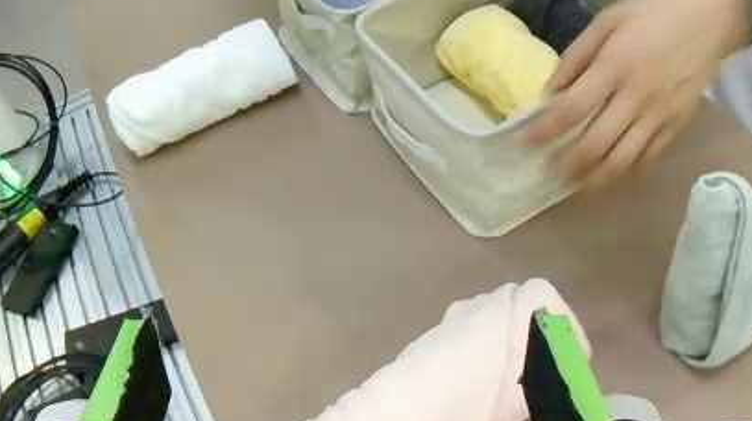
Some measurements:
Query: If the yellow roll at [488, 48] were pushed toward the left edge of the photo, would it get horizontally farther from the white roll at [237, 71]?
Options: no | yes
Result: no
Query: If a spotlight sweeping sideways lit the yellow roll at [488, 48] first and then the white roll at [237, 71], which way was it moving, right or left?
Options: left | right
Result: left
